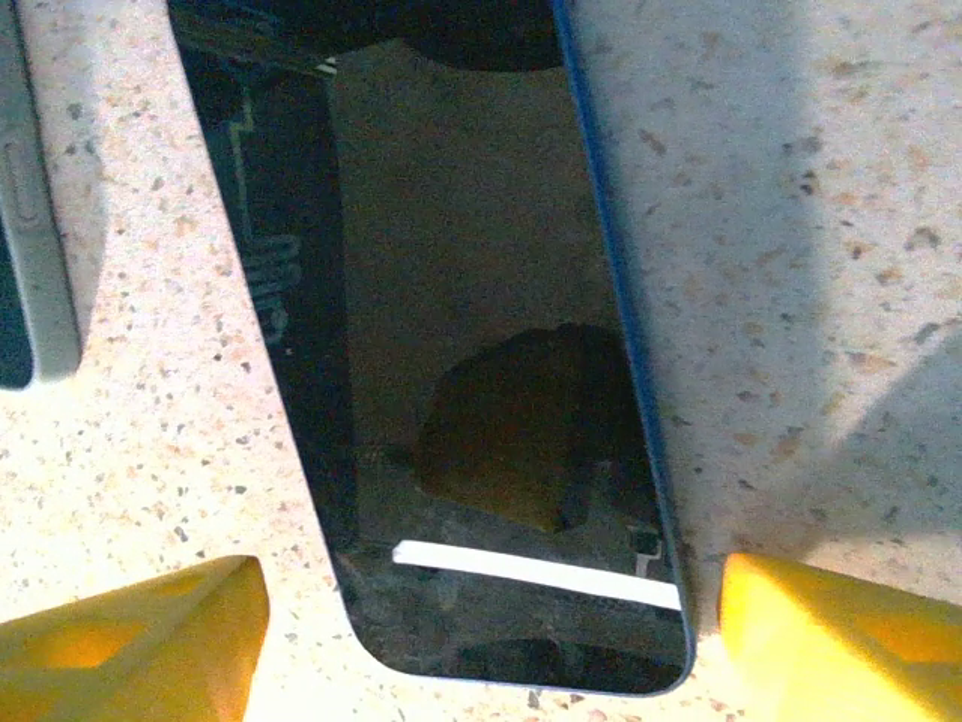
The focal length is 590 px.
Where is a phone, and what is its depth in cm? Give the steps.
Pixel: (442, 285)
Edges: (376, 42), (554, 686)
Size in pixels = √((554 - 376)² + (686 - 42)²) = 668 px
True size ≈ 12.3 cm
Distance = focal length · true size / size in pixels = 590 · 12.3 / 668 = 10.9 cm
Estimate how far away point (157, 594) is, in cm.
7.8
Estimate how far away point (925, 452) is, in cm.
8.3
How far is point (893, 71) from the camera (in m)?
0.075
